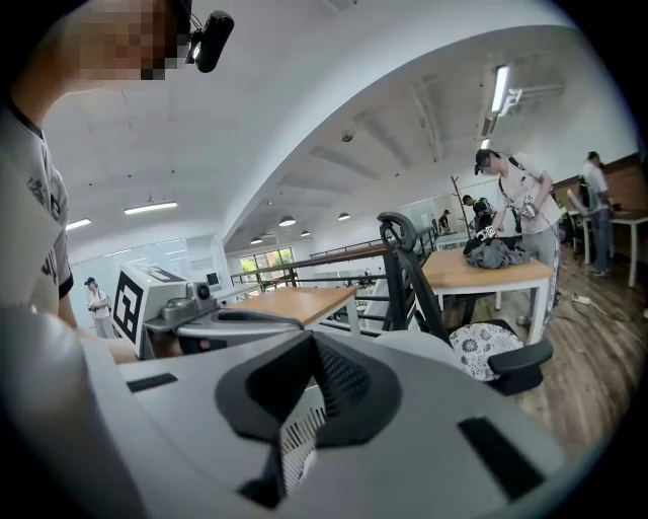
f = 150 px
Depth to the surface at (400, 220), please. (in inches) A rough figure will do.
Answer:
18in.
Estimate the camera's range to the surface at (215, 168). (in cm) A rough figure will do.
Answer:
295cm.
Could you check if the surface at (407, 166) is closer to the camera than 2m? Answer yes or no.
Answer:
No.
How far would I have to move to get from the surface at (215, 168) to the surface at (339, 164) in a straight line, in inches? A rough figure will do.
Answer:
134in.
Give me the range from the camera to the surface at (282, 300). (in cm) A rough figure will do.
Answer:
114cm.
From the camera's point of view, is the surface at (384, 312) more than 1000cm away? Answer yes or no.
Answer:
No.
